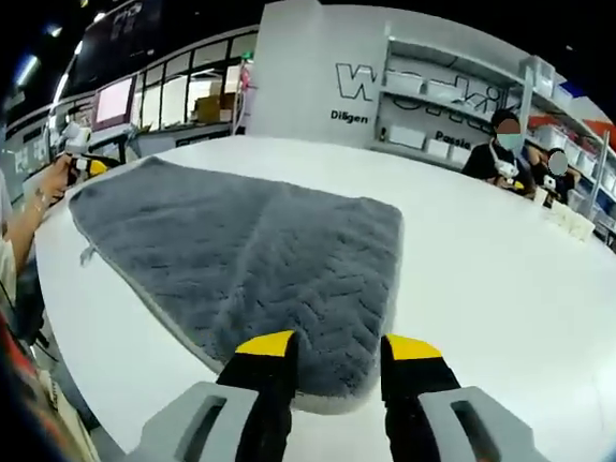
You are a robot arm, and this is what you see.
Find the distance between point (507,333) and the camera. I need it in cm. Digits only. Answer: 13.7
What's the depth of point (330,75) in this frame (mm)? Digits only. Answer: 2294
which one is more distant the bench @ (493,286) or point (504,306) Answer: bench @ (493,286)
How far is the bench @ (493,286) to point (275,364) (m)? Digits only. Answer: 0.263
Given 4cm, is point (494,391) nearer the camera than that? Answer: no
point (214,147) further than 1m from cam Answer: no
